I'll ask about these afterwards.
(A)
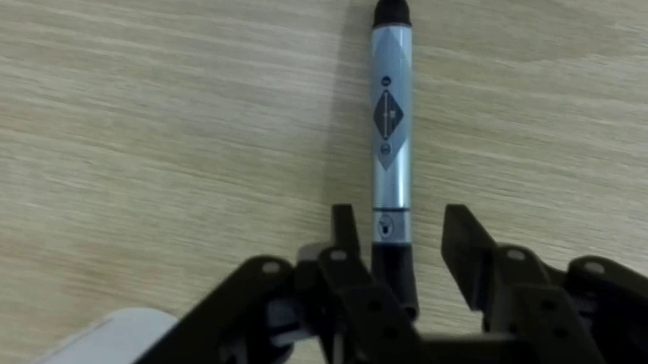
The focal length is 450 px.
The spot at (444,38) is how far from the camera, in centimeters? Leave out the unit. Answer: 18.8
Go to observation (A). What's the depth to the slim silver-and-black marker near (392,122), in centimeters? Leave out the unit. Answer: 17.8
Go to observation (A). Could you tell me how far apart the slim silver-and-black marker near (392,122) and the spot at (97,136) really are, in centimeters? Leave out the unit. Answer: 12.6
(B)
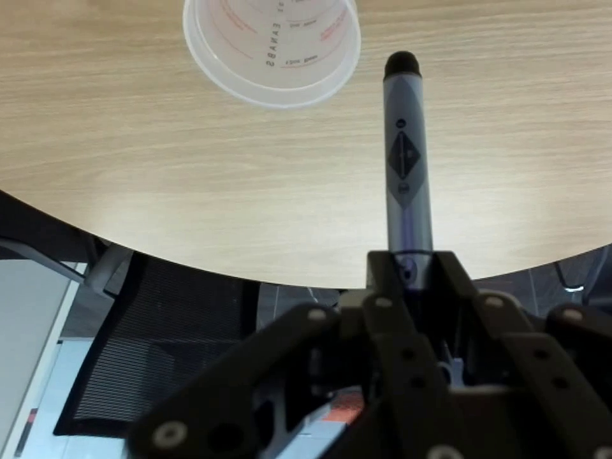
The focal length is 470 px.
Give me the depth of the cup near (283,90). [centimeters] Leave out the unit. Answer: 28.3
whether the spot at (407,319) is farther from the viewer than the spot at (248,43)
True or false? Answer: False
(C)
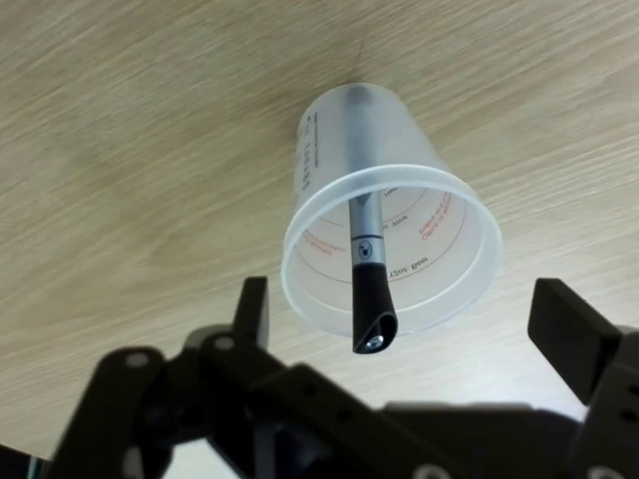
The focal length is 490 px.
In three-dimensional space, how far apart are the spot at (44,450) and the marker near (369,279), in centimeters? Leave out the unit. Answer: 44.9
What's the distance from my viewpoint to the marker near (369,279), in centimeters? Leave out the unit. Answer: 22.1
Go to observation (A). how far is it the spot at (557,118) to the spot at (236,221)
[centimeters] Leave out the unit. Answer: 14.2
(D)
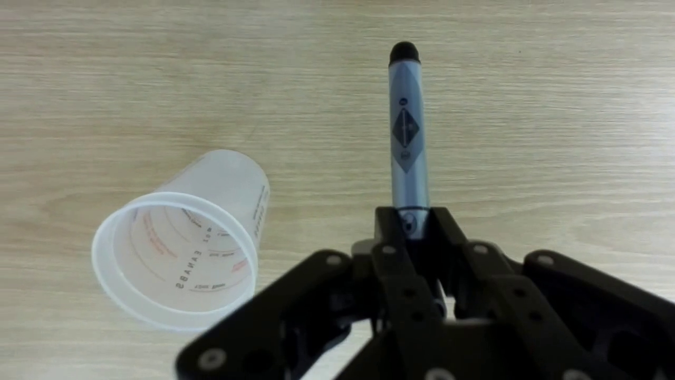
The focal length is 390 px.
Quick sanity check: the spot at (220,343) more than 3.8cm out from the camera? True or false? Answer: True
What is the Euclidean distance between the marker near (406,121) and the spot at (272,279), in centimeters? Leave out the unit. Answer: 23.6
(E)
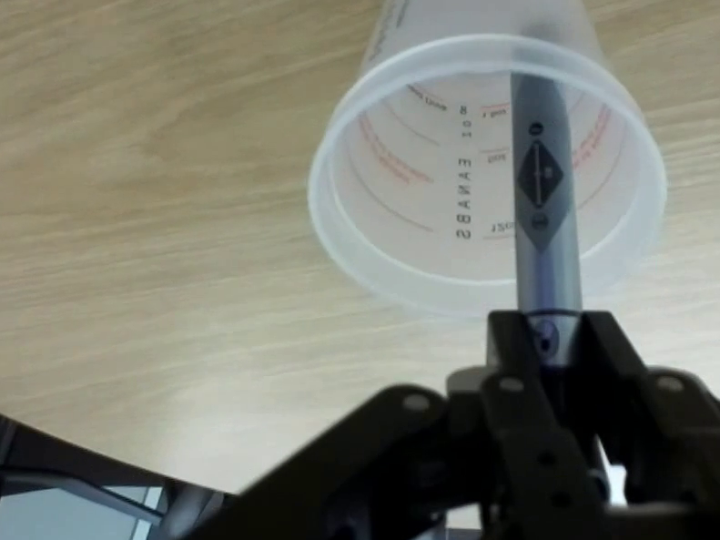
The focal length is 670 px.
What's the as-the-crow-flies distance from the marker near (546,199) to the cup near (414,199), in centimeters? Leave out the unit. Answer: 5.7
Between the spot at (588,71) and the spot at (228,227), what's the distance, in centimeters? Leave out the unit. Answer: 23.6
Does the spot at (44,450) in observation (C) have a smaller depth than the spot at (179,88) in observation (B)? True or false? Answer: False
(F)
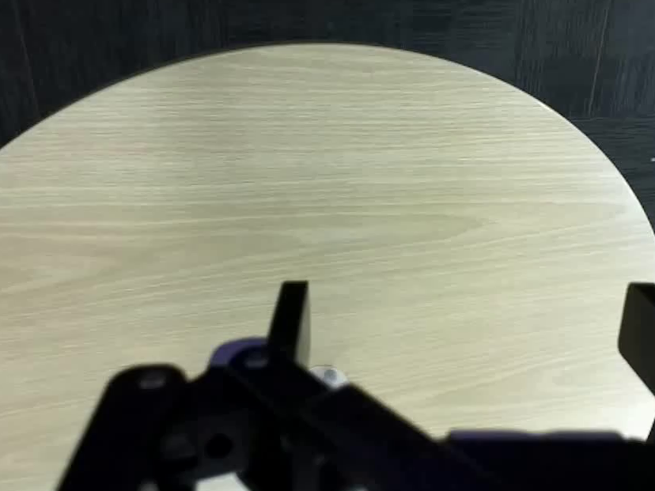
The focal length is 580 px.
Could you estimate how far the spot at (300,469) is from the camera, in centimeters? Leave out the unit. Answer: 9.7
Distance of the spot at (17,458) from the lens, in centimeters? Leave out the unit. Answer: 60.9
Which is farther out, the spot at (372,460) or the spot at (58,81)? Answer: spot at (58,81)
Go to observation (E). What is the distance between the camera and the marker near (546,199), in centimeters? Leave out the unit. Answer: 16.0
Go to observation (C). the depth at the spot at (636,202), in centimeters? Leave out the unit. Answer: 33.6
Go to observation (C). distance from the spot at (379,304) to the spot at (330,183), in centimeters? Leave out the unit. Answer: 6.1
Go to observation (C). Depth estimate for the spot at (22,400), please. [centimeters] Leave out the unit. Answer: 42.7
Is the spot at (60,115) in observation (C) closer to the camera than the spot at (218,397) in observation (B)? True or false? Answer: False
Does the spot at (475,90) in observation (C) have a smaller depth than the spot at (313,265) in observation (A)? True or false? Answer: False
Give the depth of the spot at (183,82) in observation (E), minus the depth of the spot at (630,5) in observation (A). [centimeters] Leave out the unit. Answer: 9.6
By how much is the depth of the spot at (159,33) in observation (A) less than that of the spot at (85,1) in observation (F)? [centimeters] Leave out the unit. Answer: 107.2
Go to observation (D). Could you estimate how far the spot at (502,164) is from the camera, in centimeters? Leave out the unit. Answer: 30.1
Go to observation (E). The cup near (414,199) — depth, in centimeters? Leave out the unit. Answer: 20.9
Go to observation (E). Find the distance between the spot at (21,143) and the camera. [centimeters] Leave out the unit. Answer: 31.8
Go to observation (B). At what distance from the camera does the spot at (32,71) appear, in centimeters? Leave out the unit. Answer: 41.6
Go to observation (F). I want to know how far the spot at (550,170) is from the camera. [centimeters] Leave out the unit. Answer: 58.4
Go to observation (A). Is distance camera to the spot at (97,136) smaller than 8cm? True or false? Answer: False
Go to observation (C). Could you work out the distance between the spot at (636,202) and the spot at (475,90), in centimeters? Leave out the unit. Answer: 15.6
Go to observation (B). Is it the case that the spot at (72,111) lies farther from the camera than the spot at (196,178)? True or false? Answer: False
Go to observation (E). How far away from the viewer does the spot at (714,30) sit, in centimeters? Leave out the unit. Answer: 23.4
